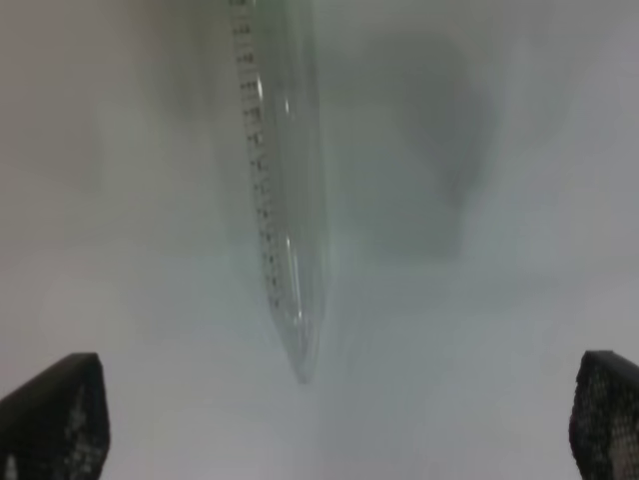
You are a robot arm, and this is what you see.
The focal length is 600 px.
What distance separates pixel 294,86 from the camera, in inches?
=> That's 6.2 in.
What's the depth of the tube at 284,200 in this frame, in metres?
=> The tube at 284,200 sits about 0.166 m away.
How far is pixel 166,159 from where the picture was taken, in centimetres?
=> Depth: 16.5 cm.
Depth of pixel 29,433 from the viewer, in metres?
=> Approximately 0.092 m.
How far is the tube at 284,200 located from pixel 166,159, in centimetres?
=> The distance is about 3.4 cm.
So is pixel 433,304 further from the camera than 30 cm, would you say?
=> nope
